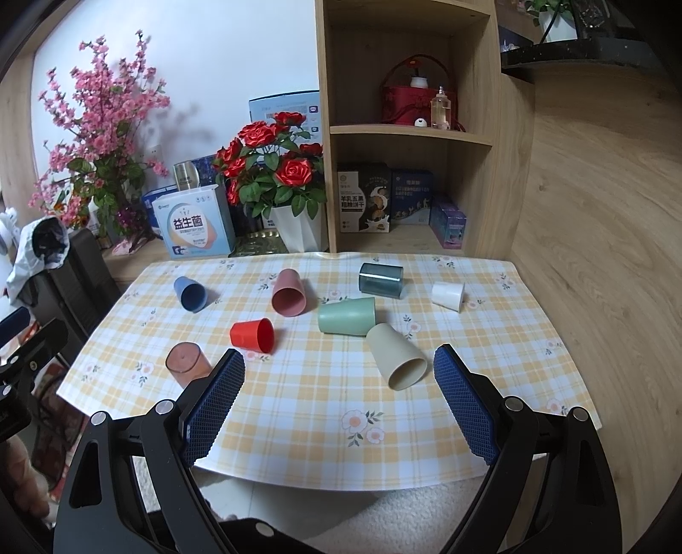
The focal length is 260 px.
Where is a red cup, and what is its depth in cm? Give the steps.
Position in the image: (252, 335)
Endpoints: (250, 321), (254, 351)
Size in the image = sqrt((254 - 250)**2 + (351 - 321)**2) = 30 px
True size ~ 5.2 cm
Distance = focal length * true size / size in the image = 260 * 5.2 / 30 = 45.1 cm
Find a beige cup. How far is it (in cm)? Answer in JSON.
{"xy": [401, 362], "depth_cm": 35.2}
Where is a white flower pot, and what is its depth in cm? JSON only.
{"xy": [301, 233], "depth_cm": 69.0}
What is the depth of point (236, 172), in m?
0.523
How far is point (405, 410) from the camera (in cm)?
35.4
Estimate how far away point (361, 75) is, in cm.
66.5
